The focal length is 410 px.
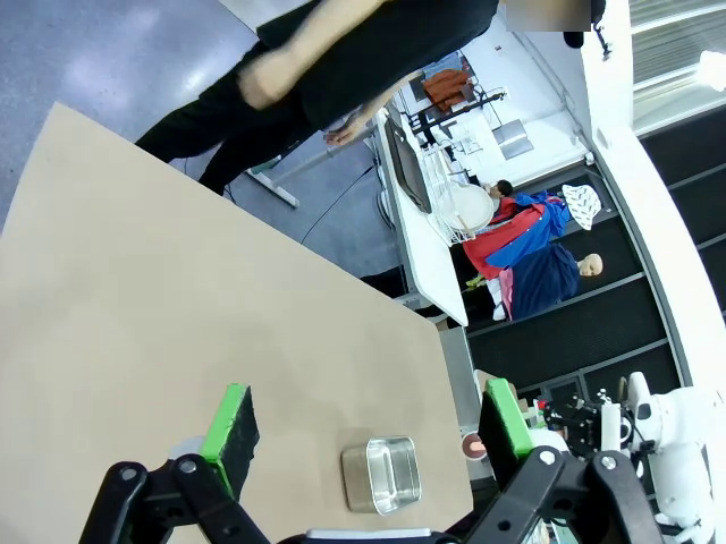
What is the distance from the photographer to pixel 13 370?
0.247 m

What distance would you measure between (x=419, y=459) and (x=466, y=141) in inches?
152.33

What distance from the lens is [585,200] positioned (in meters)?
2.224

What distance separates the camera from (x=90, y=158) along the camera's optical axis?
38.3 cm

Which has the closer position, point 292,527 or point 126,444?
point 126,444

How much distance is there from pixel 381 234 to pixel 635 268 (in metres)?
2.746

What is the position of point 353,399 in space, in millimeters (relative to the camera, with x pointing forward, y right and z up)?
(711, -15, -215)

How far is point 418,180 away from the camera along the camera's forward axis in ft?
5.510

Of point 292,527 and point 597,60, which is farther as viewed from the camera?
point 597,60

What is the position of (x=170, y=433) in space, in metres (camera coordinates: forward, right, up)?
(0.374, -0.197, -0.160)

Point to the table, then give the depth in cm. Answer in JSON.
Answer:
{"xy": [137, 285], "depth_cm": 40.3}

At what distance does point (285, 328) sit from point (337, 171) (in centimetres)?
270.2

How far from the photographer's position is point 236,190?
1.998 metres

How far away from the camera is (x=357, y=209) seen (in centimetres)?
325.0

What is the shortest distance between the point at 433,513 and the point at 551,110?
4370 mm

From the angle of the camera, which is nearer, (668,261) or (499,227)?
(499,227)

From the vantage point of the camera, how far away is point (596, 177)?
12.999 feet

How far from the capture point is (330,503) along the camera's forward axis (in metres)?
0.546
